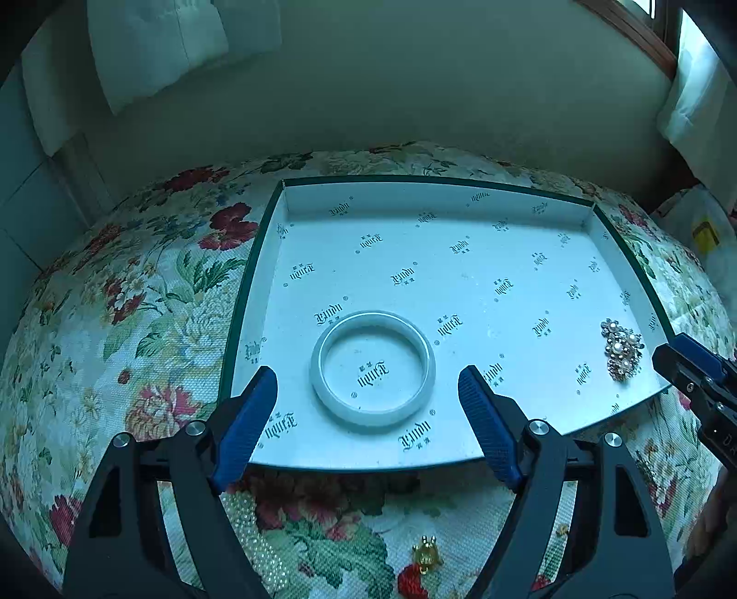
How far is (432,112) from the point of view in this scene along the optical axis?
36.4 centimetres

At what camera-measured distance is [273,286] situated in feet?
0.636

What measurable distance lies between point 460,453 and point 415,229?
175 mm

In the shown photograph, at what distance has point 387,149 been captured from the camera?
0.345m

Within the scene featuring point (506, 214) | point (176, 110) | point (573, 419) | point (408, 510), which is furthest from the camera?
point (176, 110)

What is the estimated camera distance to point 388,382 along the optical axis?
155 millimetres

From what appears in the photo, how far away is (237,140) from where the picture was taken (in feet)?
1.183

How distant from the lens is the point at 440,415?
0.143m

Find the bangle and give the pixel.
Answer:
[373,369]

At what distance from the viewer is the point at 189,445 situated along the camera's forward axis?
62 mm

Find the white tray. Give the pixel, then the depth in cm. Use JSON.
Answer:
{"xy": [460, 276], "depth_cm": 20.3}

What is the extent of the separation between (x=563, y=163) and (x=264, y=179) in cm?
54.5

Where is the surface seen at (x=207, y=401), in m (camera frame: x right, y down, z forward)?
(-0.097, 0.063, 0.144)

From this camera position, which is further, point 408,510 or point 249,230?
point 249,230

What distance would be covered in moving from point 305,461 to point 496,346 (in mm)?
133

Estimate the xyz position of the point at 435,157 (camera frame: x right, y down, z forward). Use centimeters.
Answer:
(8.6, -17.9, 32.4)

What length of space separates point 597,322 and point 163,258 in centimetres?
38.9

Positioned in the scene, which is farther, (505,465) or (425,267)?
(425,267)

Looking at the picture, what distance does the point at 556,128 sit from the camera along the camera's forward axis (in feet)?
1.200
